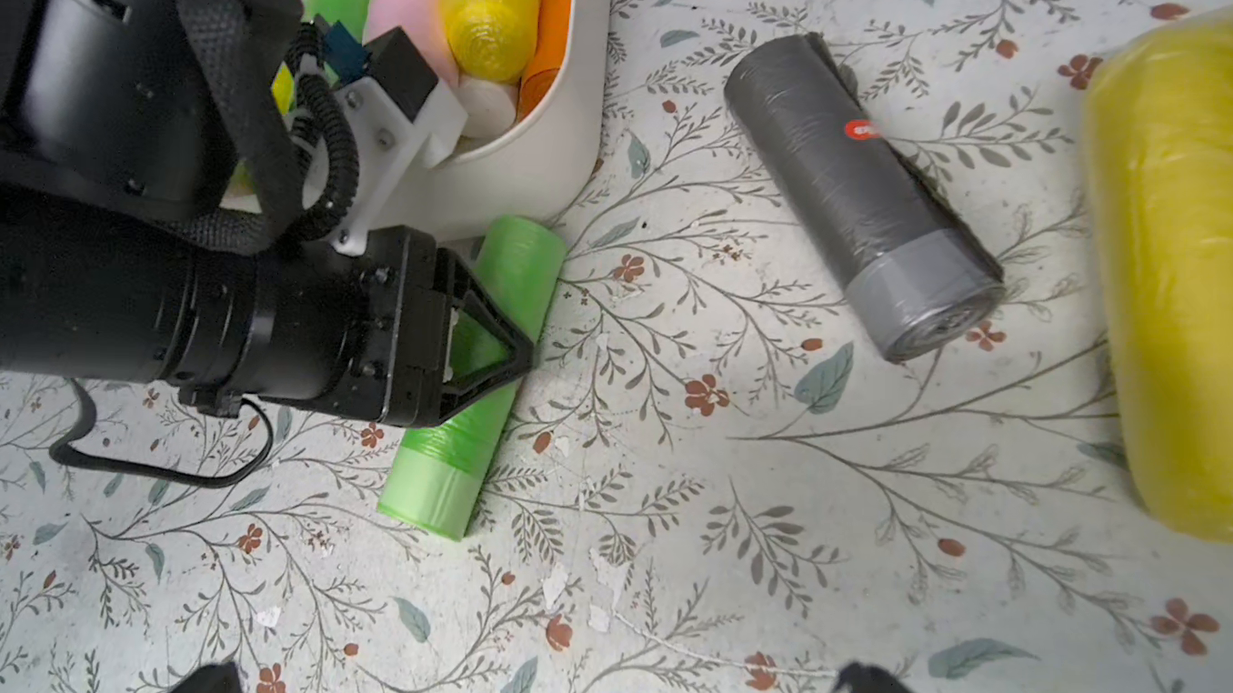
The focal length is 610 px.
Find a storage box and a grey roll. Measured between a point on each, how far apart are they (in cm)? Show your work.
Storage box: at (549, 149), depth ≈ 29.2 cm
Grey roll: at (863, 195), depth ≈ 24.4 cm
Offset in the image plane ≈ 12.9 cm
Depth offset = 29.2 - 24.4 = 4.8 cm
Total distance = sqrt(offset in the image plane^2 + depth offset^2) = sqrt(12.9^2 + 4.8^2) = 13.8 cm
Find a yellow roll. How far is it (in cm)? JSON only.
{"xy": [1220, 271], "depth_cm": 18.8}
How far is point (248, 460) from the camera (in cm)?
36.6
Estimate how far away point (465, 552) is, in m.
0.293
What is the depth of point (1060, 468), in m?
0.219
